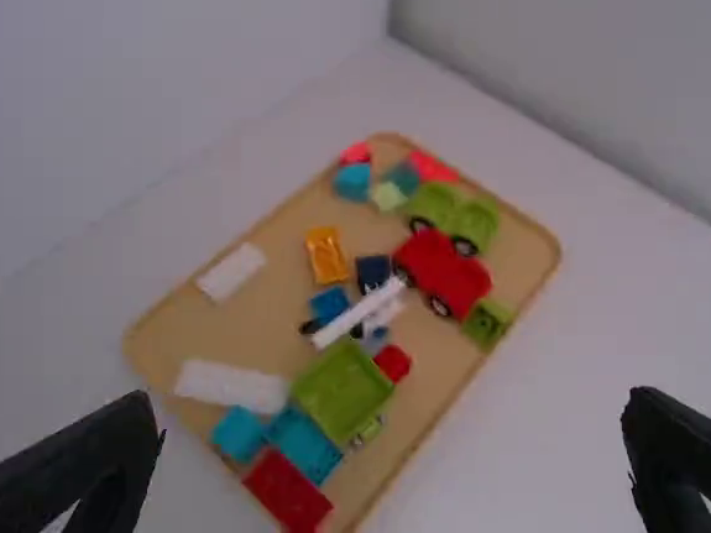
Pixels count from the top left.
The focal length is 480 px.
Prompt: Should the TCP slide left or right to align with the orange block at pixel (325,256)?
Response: Left, as far as I can tell.

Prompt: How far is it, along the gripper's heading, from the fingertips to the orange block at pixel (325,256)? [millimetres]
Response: 350 mm ahead.

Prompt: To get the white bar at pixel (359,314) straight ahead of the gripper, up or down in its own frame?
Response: In the gripper's own frame, the vertical direction toward the white bar at pixel (359,314) is down.

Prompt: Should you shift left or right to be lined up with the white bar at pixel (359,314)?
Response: My answer: left.

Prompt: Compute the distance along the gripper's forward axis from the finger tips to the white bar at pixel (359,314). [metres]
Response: 0.281 m along the approach axis.

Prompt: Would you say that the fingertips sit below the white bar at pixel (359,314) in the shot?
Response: Yes.

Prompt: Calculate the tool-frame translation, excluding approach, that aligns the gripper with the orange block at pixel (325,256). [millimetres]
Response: It's 64 mm to the left and 150 mm down in the gripper's frame.

